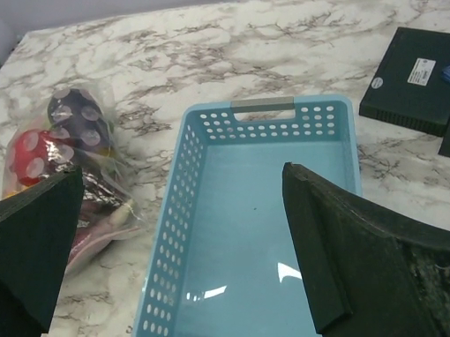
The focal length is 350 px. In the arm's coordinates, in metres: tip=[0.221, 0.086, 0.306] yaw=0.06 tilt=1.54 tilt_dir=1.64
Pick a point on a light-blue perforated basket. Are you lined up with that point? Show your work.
Light-blue perforated basket: pixel (223, 275)
Where the gripper would land, going straight down: (281, 307)
Gap right in the image ≈ -0.062 m
Gap up in the image ≈ 0.038 m
Image right, in the arm's axes = (cos(yaw), sin(yaw)) = (cos(0.06), sin(0.06)) = (0.998, 0.060)
Image up, in the arm's axes = (-sin(yaw), cos(yaw)) = (-0.060, 0.998)
Move = gap right · image right + gap up · image up = -0.062 · (0.998, 0.060) + 0.038 · (-0.060, 0.998) = (-0.064, 0.034) m
New position = tip + move = (0.221, 0.086) + (-0.064, 0.034) = (0.157, 0.120) m
Distance to move = √((-0.064)² + 0.034²) = 0.072 m
Lined up (within 0.02 m)? 0.072 ≥ 0.02, so no
